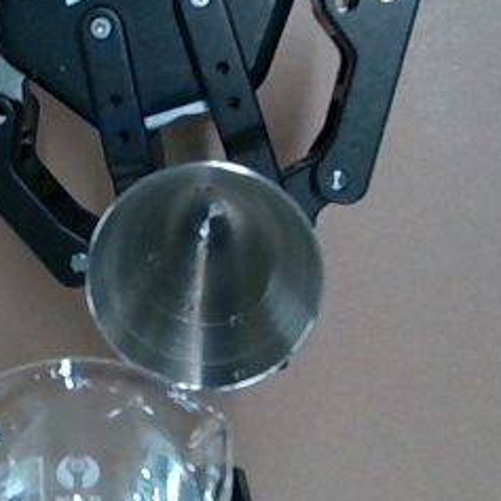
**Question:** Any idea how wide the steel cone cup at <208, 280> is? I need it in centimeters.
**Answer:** 4 cm

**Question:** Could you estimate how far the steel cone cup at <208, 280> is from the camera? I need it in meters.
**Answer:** 0.16 m

